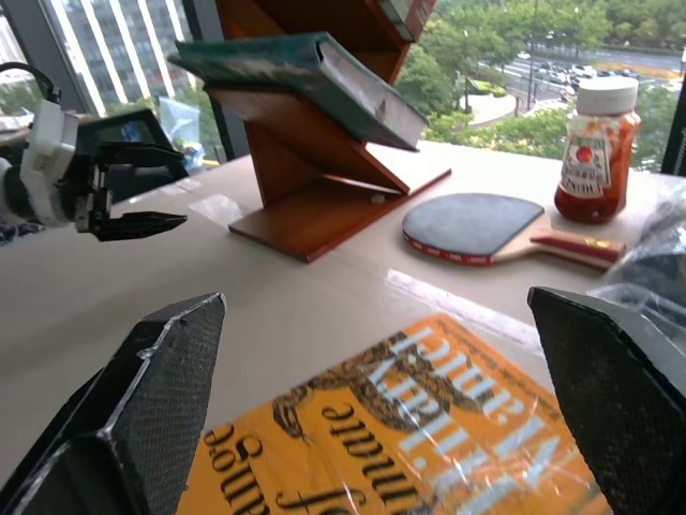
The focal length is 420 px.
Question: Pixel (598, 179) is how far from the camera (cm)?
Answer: 40.3 cm

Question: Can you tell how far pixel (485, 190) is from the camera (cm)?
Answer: 53.7 cm

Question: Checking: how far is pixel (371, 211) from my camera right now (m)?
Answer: 0.516 m

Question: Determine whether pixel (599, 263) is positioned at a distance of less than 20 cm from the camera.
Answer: no

